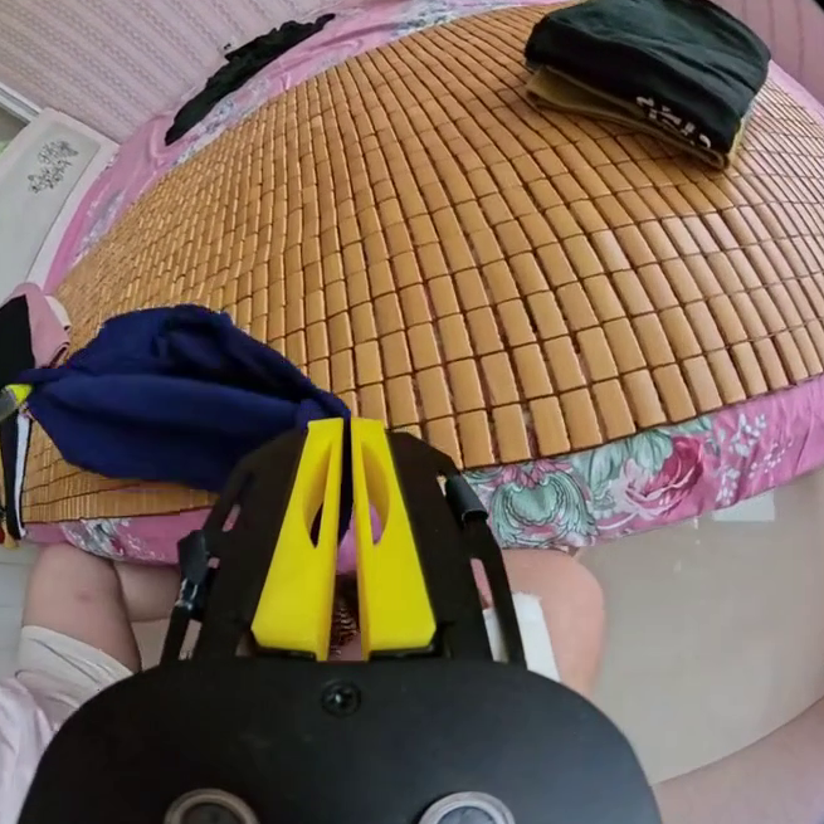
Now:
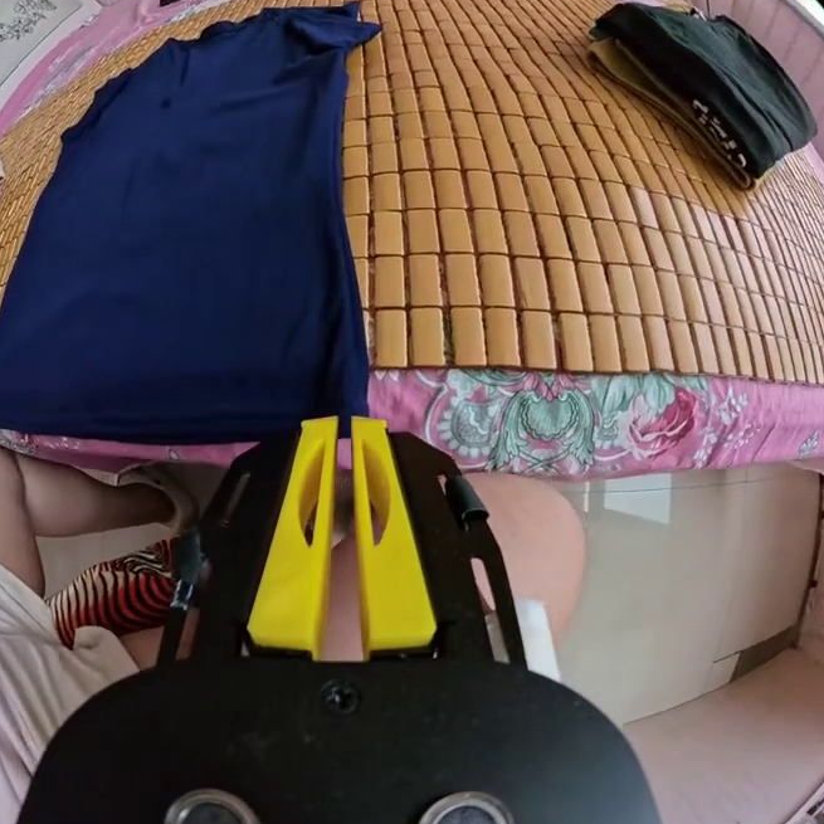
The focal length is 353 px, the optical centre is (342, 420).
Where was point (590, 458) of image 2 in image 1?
[593, 529]
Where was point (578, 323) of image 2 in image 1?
[549, 407]
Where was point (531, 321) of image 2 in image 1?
[502, 416]
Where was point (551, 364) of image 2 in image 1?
[526, 453]
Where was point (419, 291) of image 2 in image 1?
[398, 412]
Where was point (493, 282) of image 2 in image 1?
[463, 388]
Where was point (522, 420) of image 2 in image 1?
[509, 511]
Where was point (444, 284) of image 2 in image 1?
[419, 401]
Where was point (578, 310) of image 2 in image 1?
[548, 392]
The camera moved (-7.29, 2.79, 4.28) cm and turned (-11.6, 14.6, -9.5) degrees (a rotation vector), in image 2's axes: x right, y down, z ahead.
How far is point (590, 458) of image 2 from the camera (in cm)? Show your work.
In image 1: (593, 529)
Lens distortion: too large to triangulate
Estimated depth ≈ 22.3 cm
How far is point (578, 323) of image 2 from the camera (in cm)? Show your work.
In image 1: (549, 407)
Lens distortion: too large to triangulate
Estimated depth ≈ 20.5 cm
